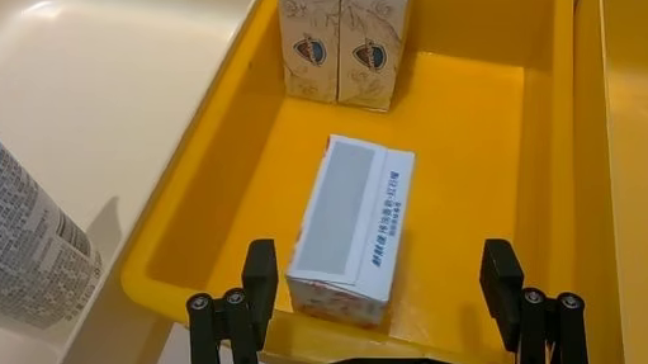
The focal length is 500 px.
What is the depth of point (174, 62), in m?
0.368
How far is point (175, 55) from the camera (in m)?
0.372
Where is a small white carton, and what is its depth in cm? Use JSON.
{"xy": [340, 272], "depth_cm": 16.6}
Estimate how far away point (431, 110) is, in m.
0.334
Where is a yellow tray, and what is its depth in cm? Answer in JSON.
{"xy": [481, 110], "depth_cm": 33.3}
